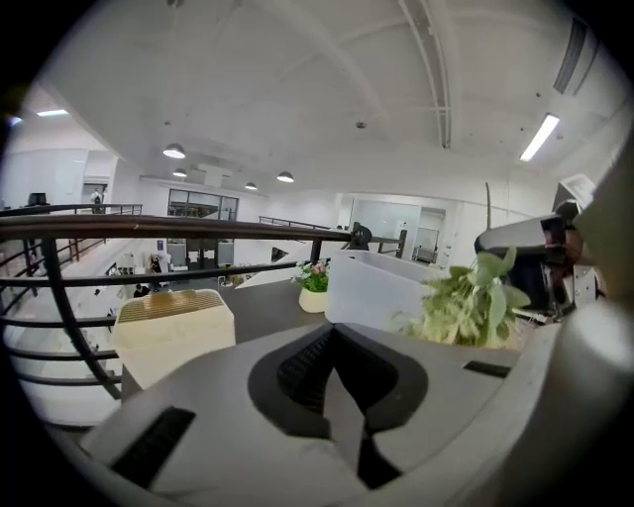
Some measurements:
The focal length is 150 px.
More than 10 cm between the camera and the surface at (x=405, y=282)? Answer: yes
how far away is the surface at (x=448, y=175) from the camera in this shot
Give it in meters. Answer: 2.663 m
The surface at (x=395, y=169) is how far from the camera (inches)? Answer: 130.2 in
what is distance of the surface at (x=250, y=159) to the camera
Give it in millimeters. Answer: 4341 mm
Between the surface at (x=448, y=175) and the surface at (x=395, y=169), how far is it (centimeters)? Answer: 127.8 cm
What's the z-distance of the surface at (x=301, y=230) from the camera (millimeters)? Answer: 860 mm
